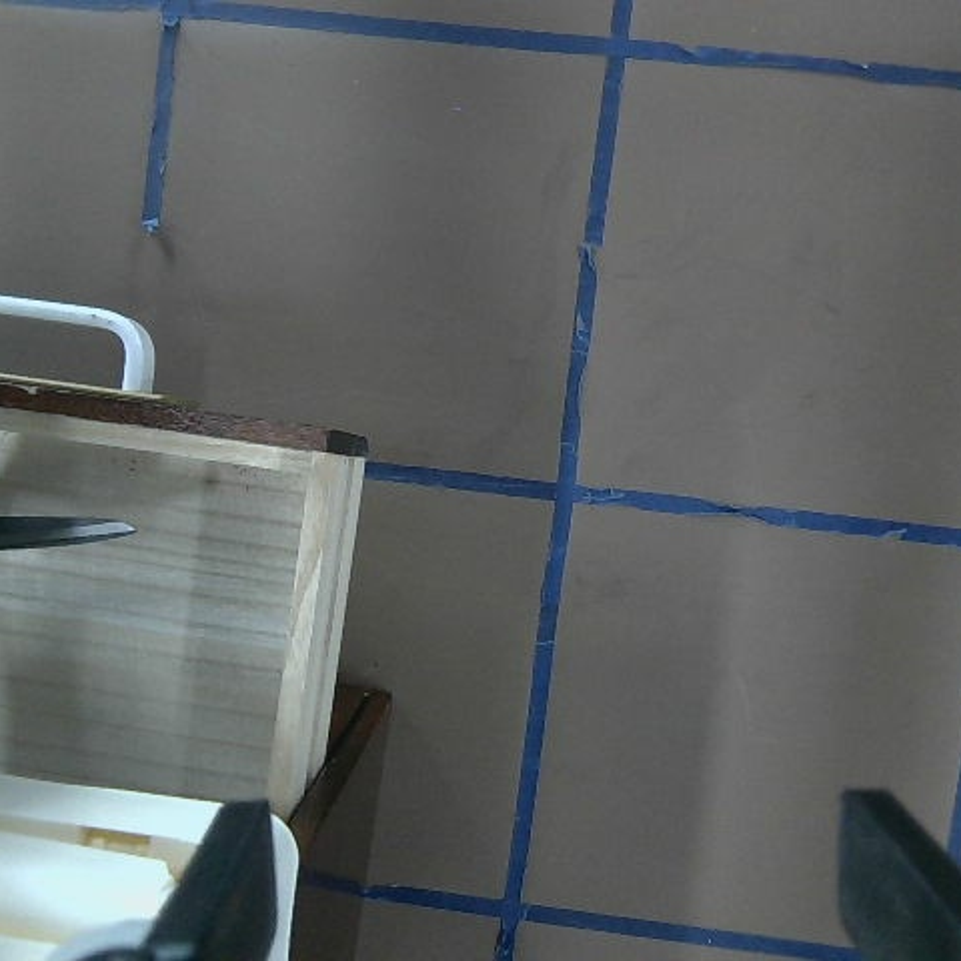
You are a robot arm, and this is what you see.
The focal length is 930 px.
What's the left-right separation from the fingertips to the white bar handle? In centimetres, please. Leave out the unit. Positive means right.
-14.5
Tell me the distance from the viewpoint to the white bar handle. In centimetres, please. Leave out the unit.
36.2
